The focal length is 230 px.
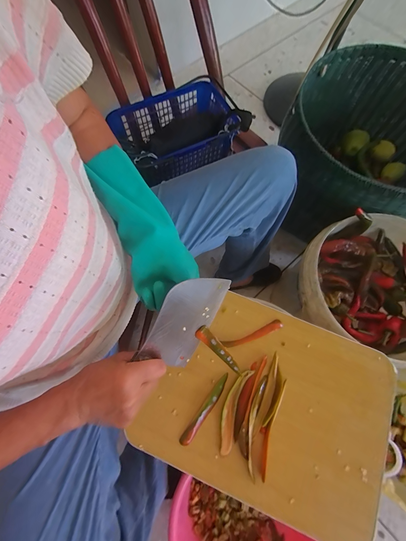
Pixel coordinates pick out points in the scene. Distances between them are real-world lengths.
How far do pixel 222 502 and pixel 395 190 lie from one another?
0.837m

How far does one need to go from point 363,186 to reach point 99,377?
1.936ft

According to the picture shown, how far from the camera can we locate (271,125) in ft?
3.497

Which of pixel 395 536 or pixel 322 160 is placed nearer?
pixel 322 160

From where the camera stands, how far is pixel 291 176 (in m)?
0.426

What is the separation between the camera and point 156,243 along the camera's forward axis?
28.3cm

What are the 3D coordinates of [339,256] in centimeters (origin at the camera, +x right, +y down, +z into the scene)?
(33.4, -3.2, 57.5)

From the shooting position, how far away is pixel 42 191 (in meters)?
0.175

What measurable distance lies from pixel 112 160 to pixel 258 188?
0.243m

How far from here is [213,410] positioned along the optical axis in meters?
0.371

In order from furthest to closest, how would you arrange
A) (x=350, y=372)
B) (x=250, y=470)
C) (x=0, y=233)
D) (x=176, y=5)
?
(x=176, y=5)
(x=350, y=372)
(x=250, y=470)
(x=0, y=233)

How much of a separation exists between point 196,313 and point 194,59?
1496 millimetres

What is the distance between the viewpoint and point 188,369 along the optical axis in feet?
1.285

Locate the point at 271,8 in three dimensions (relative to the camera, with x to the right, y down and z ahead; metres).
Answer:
(0.281, -1.076, 0.978)

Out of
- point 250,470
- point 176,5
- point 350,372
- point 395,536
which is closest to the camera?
point 250,470

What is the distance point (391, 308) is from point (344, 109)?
67.3 cm

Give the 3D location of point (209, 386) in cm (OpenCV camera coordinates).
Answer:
(1.1, 19.7, 38.5)

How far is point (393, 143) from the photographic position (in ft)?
2.498

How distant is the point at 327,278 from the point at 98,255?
0.520 m

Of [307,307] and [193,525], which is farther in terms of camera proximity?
[193,525]

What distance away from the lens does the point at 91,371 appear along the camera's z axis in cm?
26.4

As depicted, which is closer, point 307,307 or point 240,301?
point 240,301

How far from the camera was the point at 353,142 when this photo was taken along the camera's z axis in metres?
0.763
